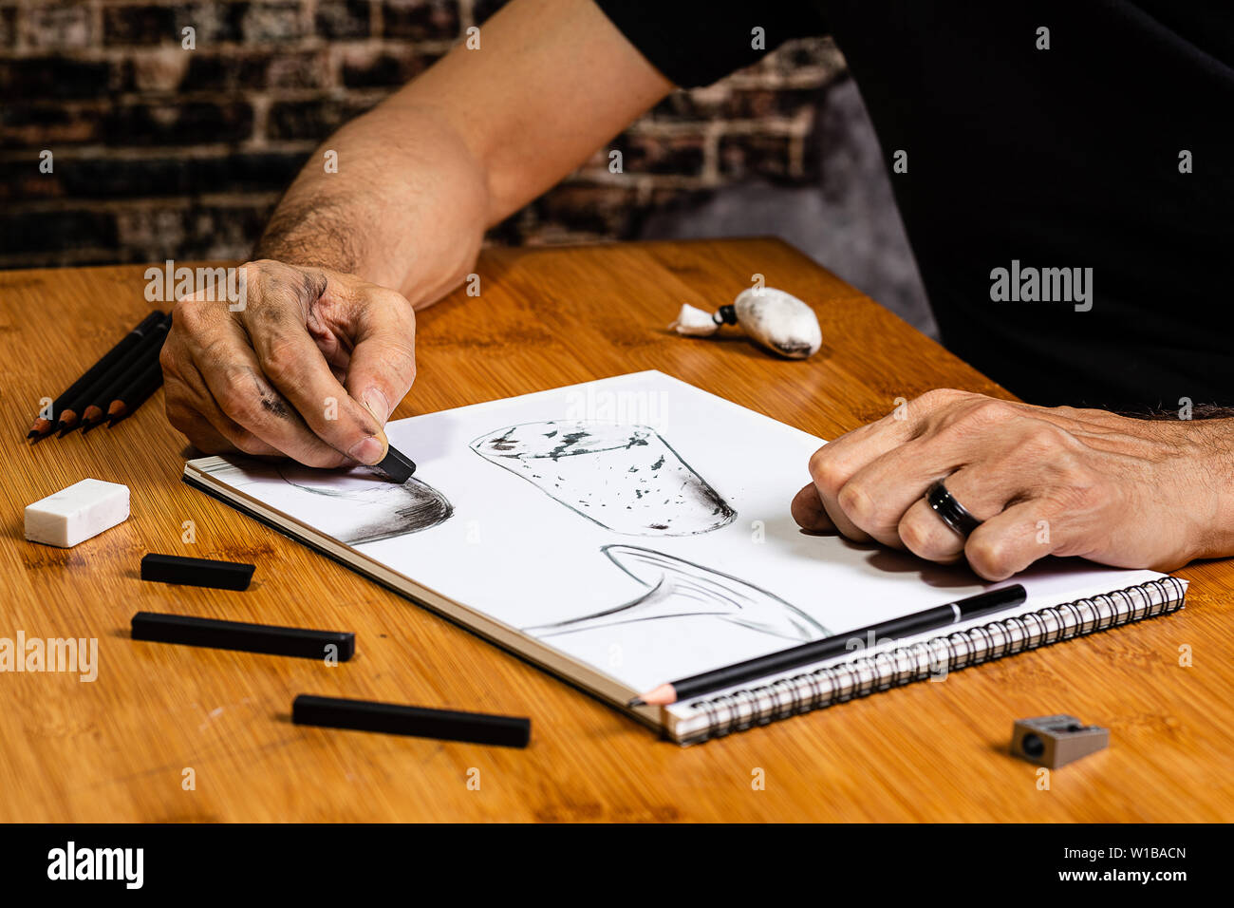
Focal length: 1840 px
Input: Work out how far the black pencil @ (833, 646) is from the camera's viewpoint. (in cm)
Output: 67.7
Input: distance from camera to the sharpened black pencil @ (91, 376)? (in cm)
Output: 91.8
Input: Estimate the distance from the camera to pixel (289, 739). (in cm)
Output: 64.8
Input: please estimate depth for the white eraser @ (77, 513)
(in cm)
Output: 76.2
Input: Give me the depth of the white sketch paper @ (580, 558). (in cm)
Output: 74.4
Input: Please tell me the depth of pixel (772, 641) as seen from the camera. (in cm)
Output: 68.4
Input: Quick one: depth of pixel (787, 553)? (in cm)
Output: 75.3
